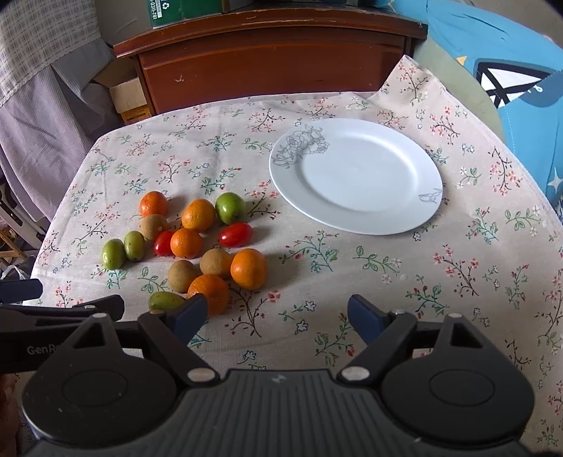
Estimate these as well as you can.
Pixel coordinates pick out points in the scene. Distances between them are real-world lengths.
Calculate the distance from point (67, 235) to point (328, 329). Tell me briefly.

337 millimetres or so.

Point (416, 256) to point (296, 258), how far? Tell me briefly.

About 116 millimetres.

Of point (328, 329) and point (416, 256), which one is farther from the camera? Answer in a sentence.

Point (416, 256) is deeper.

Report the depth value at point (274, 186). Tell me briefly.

Around 290 millimetres.

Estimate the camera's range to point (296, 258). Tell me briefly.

Depth: 233 millimetres.

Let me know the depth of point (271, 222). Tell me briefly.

Approximately 260 millimetres.

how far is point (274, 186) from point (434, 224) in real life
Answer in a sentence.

The distance is about 180 millimetres.

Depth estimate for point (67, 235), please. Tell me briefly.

Close to 267 millimetres.

